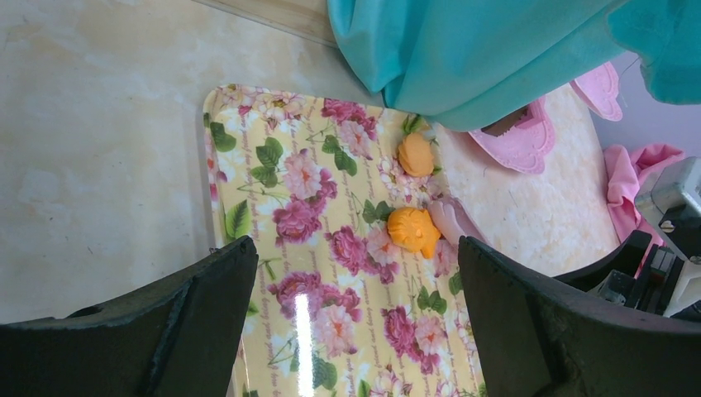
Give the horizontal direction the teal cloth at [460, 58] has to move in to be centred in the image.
left
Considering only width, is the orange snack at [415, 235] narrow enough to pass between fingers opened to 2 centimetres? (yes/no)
no
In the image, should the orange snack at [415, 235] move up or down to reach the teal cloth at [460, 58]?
up
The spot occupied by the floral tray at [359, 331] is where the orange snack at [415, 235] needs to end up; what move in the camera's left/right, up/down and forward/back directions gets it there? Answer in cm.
4.4 centimetres left, 6.2 centimetres down, 3.6 centimetres back
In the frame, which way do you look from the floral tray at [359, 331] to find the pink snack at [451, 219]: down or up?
up
